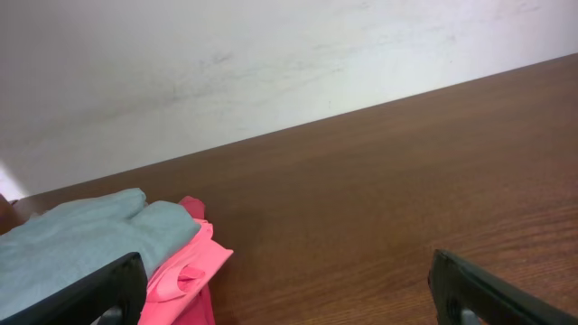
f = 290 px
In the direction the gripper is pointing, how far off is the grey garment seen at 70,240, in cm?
11 cm
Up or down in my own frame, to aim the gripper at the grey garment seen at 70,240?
down
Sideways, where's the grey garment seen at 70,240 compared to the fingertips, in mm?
left by 178 mm
